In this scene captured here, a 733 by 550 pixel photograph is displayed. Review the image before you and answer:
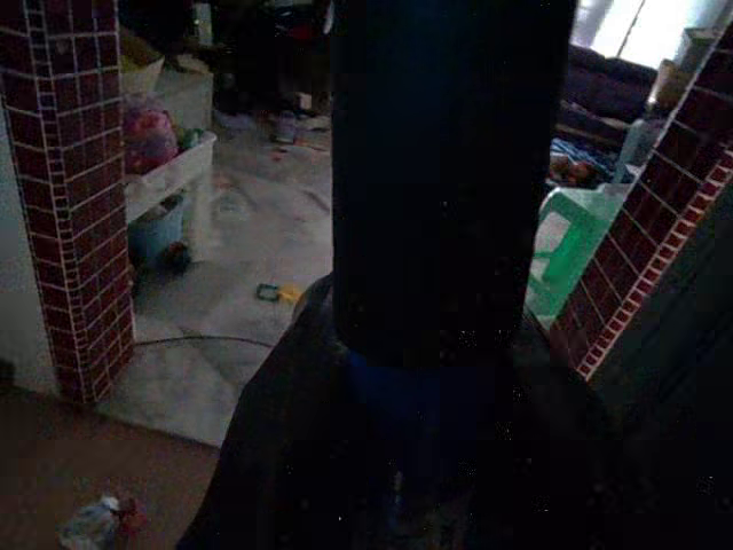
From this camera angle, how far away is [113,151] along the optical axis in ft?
2.589

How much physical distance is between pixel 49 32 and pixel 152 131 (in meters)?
0.399

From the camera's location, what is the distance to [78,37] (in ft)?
2.105

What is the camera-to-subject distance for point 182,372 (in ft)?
3.485

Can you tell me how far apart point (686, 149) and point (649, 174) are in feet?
0.238

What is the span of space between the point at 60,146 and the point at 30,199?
10.6cm

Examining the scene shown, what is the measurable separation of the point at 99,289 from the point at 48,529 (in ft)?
1.313

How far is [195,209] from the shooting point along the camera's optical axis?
1303mm

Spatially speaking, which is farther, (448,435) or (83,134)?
(83,134)

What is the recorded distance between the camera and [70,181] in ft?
2.298

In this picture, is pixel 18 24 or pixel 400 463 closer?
pixel 400 463

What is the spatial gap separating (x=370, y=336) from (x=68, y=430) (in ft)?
3.472

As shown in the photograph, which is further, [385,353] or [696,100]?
[696,100]

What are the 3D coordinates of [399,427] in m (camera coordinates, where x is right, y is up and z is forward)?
(0.004, -0.022, 0.065)

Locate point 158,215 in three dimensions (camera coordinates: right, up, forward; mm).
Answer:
(-567, 149, 1258)

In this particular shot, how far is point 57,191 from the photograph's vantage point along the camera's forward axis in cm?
68.7

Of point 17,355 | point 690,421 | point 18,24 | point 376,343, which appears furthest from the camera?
point 17,355

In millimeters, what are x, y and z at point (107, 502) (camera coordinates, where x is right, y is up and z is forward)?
(-444, -393, 790)

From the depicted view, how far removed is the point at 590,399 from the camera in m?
0.064

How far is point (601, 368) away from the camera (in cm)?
73.4

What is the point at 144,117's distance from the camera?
0.976 metres

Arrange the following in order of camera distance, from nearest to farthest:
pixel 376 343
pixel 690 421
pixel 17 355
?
pixel 376 343
pixel 690 421
pixel 17 355

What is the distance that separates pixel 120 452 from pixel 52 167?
0.540 meters
